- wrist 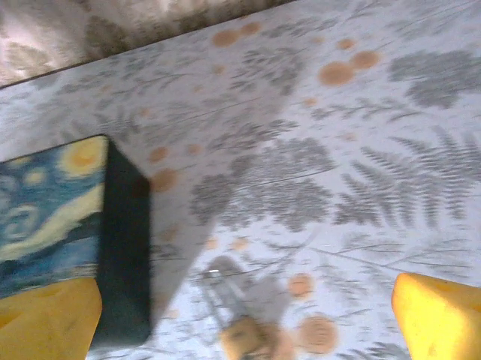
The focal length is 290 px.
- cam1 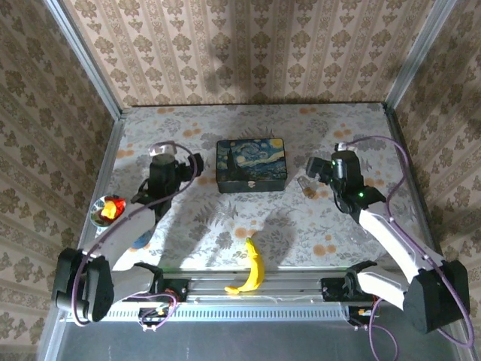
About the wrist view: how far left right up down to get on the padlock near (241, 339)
Left 0.1 in; down 5.5 in
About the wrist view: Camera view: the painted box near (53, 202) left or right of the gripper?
Left
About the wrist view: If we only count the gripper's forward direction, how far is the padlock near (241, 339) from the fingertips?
3.4 in
